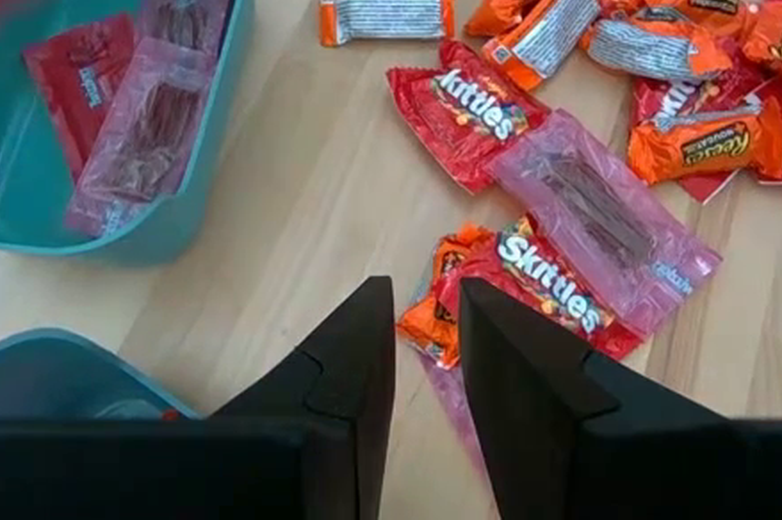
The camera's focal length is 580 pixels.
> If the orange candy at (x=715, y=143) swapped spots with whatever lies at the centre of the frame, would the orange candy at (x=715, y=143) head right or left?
left
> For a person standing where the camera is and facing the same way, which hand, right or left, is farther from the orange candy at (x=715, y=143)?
left
